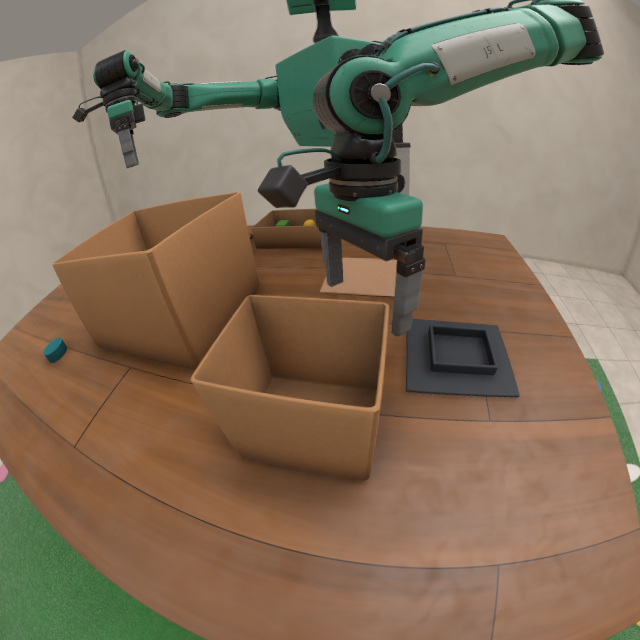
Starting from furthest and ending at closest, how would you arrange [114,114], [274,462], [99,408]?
[114,114]
[99,408]
[274,462]

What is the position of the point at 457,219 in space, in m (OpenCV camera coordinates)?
(1.157, -0.846, 2.140)

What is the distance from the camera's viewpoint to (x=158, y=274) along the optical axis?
0.246 metres

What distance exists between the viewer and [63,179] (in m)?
2.016

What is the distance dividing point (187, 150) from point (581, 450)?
10.153 ft

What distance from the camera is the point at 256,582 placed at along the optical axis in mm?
147

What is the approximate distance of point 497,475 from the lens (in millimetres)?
193

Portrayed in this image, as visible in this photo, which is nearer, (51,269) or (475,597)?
(475,597)

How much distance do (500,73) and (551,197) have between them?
8.275ft

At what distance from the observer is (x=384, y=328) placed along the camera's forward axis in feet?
0.638

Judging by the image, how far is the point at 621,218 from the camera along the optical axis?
5.026ft

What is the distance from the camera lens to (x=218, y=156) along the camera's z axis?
7.318 feet

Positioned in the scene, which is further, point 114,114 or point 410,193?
point 410,193

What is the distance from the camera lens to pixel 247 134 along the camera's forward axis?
206.2 cm

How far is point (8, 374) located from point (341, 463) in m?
0.669

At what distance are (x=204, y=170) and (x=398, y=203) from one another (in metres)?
2.765

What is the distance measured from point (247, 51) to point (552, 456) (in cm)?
280.7

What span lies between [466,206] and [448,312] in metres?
2.174

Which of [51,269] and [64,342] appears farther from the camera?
[51,269]

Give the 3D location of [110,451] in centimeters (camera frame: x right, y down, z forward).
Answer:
(-23.0, 14.4, 23.5)

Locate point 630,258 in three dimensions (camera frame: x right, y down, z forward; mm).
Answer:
(3193, -632, 1670)

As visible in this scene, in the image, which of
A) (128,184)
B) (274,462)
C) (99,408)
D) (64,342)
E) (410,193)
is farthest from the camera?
(128,184)

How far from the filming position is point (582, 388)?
0.238 m
